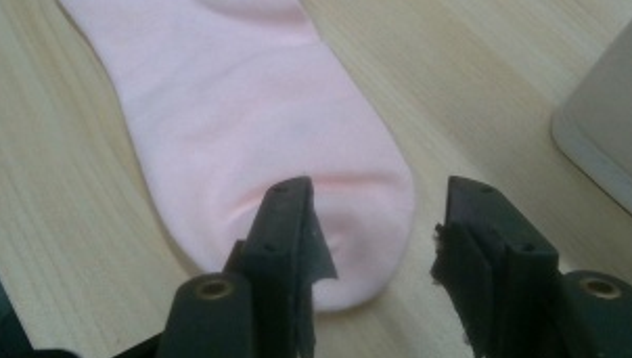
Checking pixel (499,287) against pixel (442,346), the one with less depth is pixel (499,287).
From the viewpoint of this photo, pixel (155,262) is 5.8 inches away.
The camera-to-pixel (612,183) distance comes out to 5.8 inches.
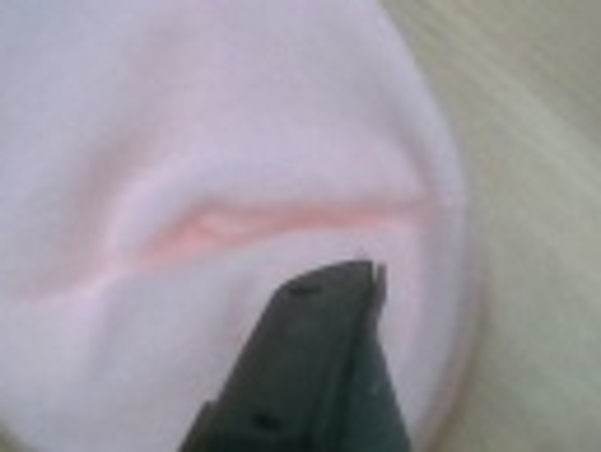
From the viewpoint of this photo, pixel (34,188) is 6.0 inches away.
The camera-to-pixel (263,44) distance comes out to 6.0 inches.
